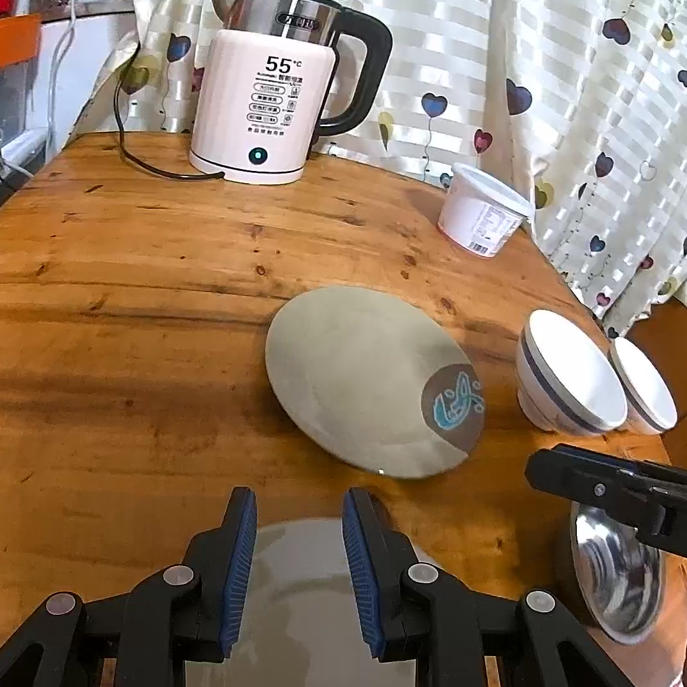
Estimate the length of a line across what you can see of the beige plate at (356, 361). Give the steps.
Actual span ≈ 14.6 cm
Opposite edges: (272, 322), (475, 438)
Span in the image = √((475 − 272)² + (438 − 322)²) = 234 px
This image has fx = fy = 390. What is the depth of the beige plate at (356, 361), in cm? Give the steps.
Distance = focal length × actual span / span in the image = 390 × 14.6 / 234 = 24.3 cm
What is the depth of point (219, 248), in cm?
30.5
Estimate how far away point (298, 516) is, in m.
0.192
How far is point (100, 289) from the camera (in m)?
0.248
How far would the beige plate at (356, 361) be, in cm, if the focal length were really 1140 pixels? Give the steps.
Distance = focal length × actual span / span in the image = 1140 × 14.6 / 234 = 71.1 cm
